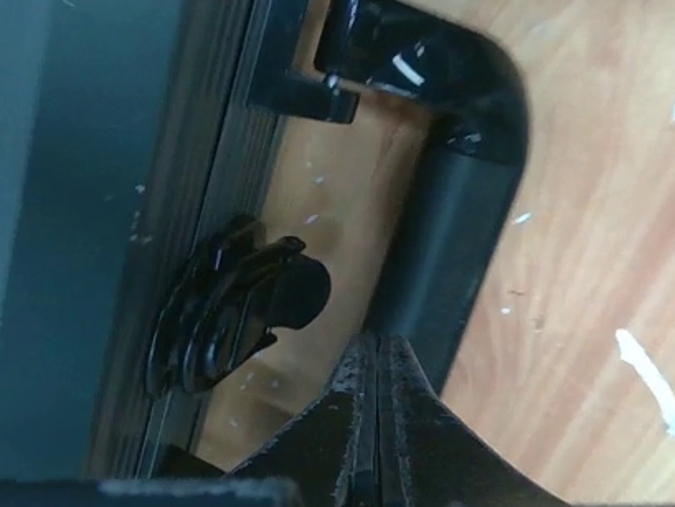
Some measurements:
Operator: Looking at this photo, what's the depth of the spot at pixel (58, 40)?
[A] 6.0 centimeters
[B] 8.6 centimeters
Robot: [B] 8.6 centimeters
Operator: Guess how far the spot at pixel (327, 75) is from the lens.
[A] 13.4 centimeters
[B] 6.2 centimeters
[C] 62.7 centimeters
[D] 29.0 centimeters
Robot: [A] 13.4 centimeters
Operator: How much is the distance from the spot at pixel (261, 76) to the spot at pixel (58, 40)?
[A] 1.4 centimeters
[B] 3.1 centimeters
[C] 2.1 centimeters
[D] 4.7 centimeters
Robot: [D] 4.7 centimeters
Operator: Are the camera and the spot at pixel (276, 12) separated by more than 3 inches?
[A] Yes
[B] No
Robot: [A] Yes
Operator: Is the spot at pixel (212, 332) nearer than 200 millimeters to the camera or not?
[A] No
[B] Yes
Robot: [B] Yes
